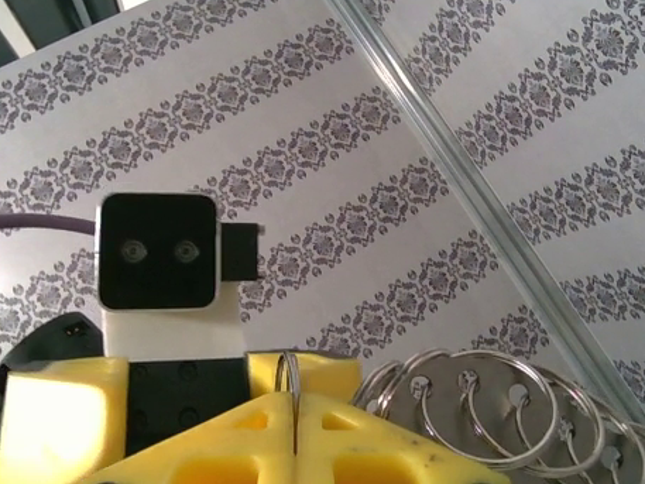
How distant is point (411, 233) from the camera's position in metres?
0.848

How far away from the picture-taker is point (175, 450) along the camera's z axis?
0.072 m

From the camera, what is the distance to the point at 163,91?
0.808 meters

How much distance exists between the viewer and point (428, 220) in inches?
33.74

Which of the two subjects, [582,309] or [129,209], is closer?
[129,209]

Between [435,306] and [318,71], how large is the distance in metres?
0.404

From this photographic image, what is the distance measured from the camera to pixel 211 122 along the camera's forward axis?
81.6cm

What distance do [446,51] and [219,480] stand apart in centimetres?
77.3

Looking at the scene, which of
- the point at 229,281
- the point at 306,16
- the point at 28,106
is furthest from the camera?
the point at 306,16

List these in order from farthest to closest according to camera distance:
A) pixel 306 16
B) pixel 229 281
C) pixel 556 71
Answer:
pixel 306 16 > pixel 556 71 > pixel 229 281

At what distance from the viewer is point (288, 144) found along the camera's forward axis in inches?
32.85

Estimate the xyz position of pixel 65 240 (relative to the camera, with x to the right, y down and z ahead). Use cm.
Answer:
(-35.5, -0.2, 74.9)

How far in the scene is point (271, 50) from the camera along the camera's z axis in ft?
2.804

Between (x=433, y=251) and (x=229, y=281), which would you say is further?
(x=433, y=251)

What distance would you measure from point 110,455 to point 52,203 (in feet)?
2.415

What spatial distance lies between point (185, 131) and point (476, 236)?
46.8cm

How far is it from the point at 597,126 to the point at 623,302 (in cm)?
25.6

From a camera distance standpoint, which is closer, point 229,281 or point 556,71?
point 229,281

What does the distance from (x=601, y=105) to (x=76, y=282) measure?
68.2 centimetres

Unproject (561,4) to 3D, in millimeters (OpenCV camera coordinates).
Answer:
(247, -246, 573)

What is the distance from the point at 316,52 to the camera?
869 mm

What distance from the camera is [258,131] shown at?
2.716 ft

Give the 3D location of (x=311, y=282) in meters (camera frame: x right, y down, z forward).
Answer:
(-0.017, 0.058, 0.806)
